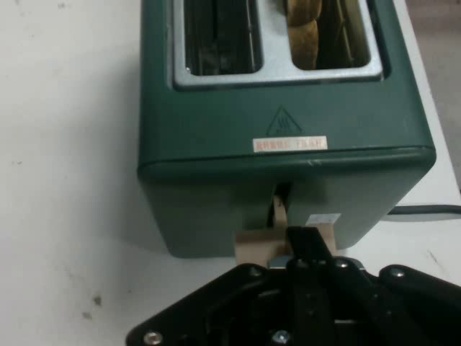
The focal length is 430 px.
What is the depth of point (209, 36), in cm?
30.9
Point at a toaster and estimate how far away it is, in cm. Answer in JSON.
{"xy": [289, 181], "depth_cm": 18.7}
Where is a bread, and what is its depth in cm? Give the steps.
Pixel: (306, 36)
Endpoints: (288, 35), (318, 35)
Size in pixels = 318 - 288 = 30 px
Physical size ≈ 1.6 cm
Depth = focal length · physical size / size in pixels = 430 · 1.6 / 30 = 22.9 cm
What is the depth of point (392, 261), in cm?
32.5
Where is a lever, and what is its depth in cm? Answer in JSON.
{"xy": [256, 249], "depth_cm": 18.9}
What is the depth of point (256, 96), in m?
0.193
